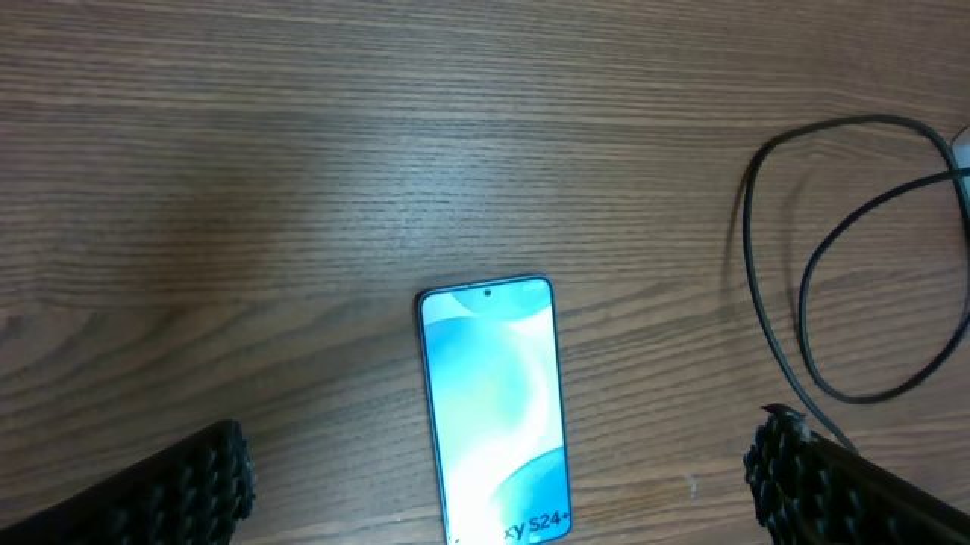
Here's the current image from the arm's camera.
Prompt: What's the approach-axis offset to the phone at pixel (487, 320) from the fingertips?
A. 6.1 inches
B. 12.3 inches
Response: A. 6.1 inches

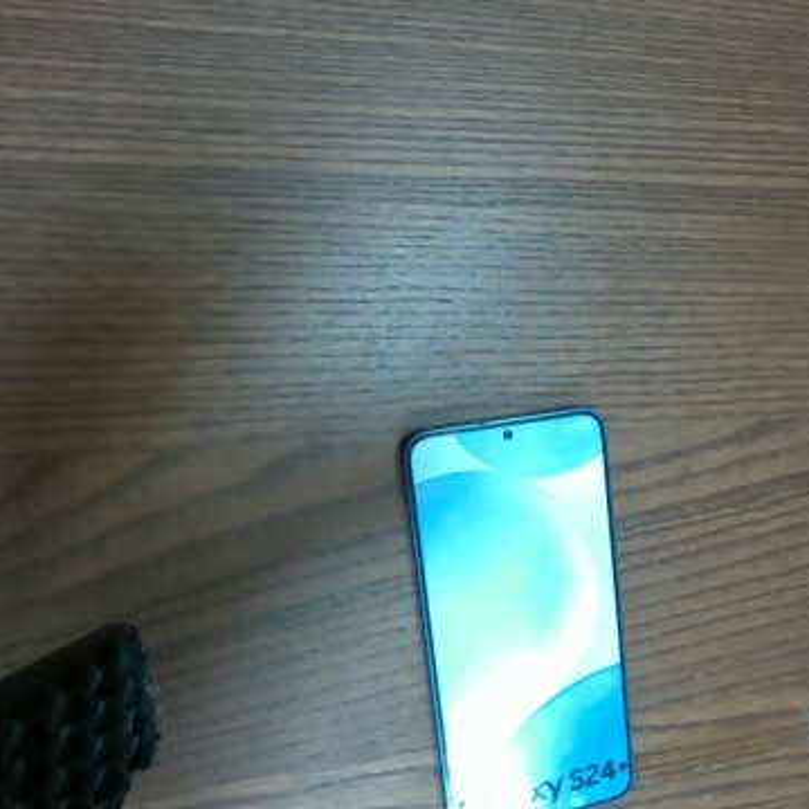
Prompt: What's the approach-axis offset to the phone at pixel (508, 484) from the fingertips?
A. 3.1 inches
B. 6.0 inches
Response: B. 6.0 inches

